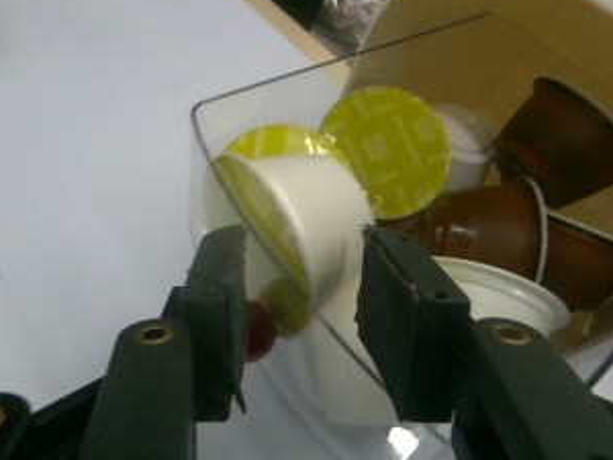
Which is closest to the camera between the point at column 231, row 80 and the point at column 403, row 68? point at column 403, row 68
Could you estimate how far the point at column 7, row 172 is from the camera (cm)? 26.3
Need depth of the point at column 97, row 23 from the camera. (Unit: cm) 39.5
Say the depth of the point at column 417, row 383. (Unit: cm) 7.8
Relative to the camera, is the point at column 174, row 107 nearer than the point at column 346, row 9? Yep
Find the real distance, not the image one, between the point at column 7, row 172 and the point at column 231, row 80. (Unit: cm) 22.0
